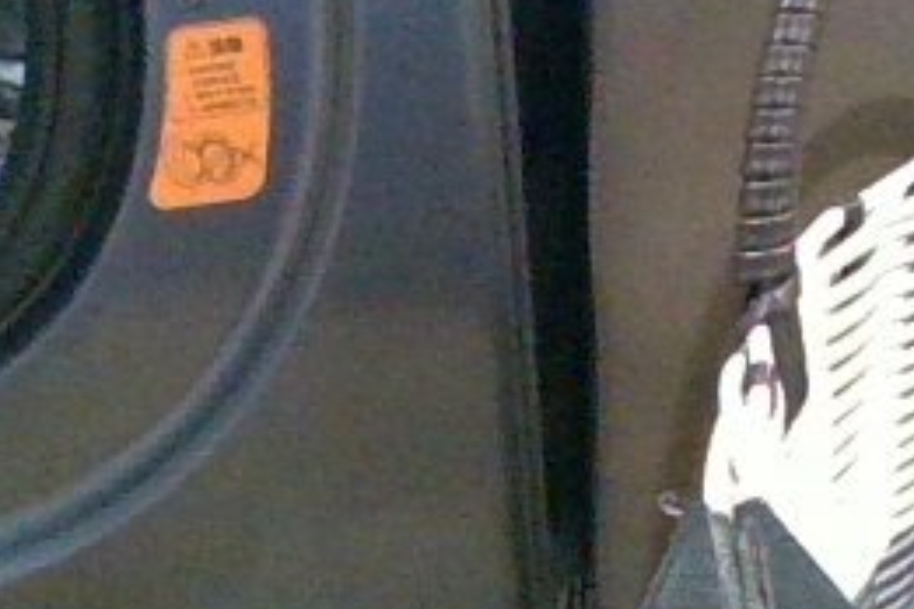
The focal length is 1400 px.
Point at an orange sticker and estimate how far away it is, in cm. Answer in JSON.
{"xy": [215, 61], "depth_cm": 41.1}
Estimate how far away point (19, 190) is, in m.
0.445
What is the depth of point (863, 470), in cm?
35.3
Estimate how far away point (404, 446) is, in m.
0.477
